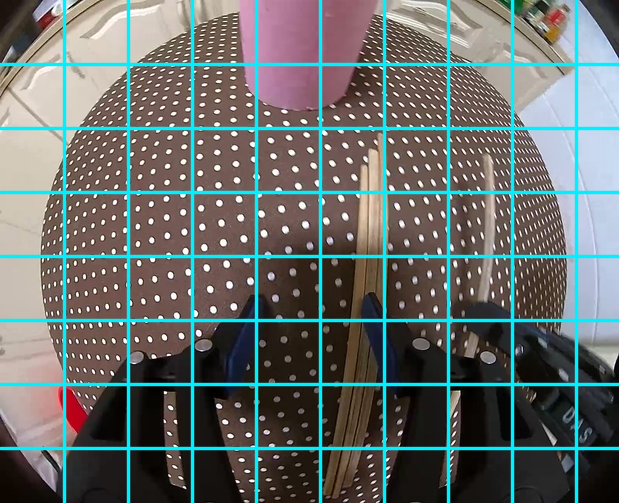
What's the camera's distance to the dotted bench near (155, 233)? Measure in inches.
4.0 inches.

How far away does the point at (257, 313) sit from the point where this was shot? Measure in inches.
3.7 inches.

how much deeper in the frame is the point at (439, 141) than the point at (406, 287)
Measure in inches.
0.9 inches.

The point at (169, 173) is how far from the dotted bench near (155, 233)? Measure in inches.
1.3 inches.

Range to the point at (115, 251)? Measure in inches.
3.8 inches.

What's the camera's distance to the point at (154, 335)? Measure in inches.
3.6 inches.

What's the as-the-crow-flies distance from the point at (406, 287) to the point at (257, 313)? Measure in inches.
2.8 inches.

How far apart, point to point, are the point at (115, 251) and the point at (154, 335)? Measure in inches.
1.9 inches.

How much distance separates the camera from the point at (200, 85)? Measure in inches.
4.7 inches.

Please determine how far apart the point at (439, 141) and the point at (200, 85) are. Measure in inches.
6.4 inches.

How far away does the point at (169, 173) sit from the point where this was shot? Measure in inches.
4.2 inches.

